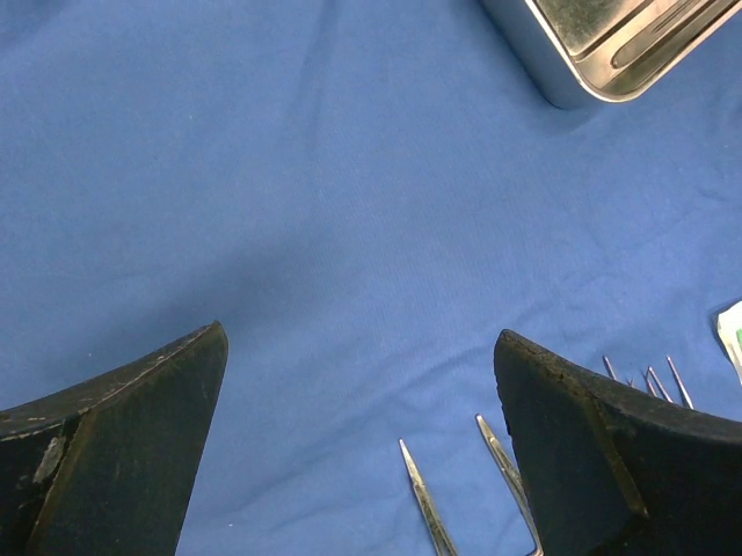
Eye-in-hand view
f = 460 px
Q1. Give the horizontal offset in the image from the fingertips to the blue cloth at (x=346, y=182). (in centimeters)
A1. left: 0.9cm

Q2. Along the approach vector, what's the offset from the TCP to the blue cloth (centimeters)?
A2. 14.2cm

